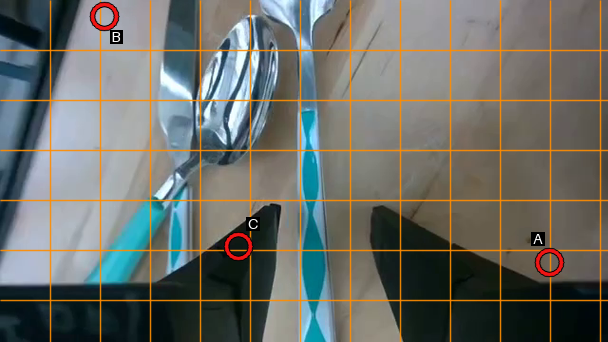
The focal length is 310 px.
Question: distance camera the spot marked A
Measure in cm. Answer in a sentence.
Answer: The estimated depth of the spot marked A from the camera is 8.7 cm.

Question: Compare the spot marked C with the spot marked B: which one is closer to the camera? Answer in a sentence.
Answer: Checking the spot marked C against the spot marked B, the one with less depth is the spot marked C.

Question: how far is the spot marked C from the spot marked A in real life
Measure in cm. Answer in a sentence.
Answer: The straight-line distance between the spot marked A and the spot marked C is 8.7 cm.

